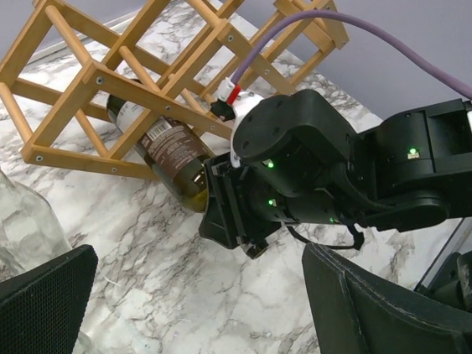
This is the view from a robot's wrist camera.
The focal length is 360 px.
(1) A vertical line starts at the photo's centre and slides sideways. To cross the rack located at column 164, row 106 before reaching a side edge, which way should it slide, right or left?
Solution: left
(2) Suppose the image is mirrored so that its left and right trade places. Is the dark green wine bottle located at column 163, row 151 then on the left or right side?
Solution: right
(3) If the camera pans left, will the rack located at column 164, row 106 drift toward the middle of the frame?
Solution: yes
